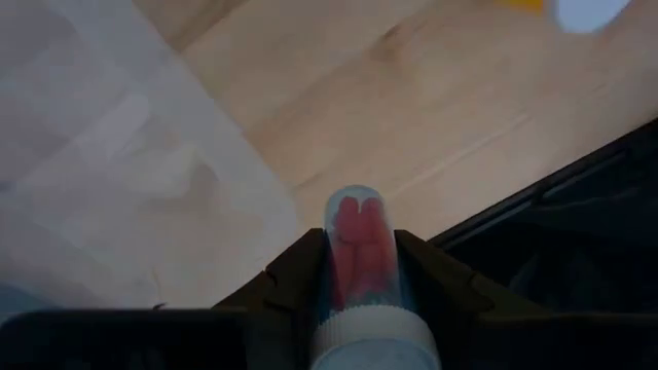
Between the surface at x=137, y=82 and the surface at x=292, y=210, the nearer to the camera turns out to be the surface at x=137, y=82.
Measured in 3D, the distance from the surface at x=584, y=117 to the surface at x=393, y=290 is 20.6 cm.
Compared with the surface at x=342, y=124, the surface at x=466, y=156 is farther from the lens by 2.9 cm.
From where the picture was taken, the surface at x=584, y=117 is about 20.7 cm away.
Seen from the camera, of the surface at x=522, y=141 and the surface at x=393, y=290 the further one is the surface at x=522, y=141.
